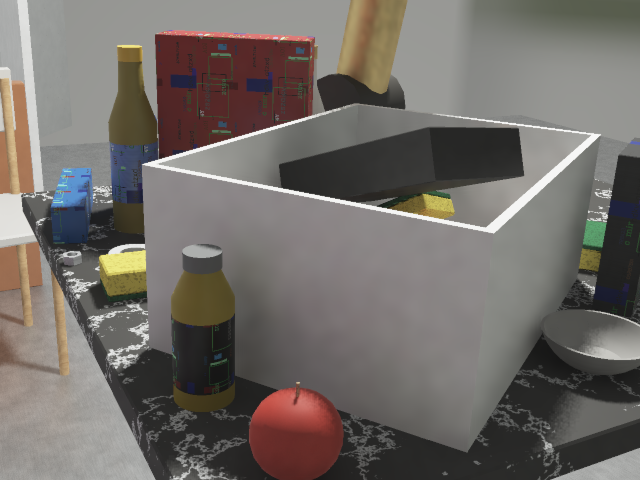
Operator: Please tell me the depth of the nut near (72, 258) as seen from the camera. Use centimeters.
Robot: 86.0
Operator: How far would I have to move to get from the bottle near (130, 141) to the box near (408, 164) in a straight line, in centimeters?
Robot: 42.6
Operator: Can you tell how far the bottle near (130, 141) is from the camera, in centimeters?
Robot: 93.3
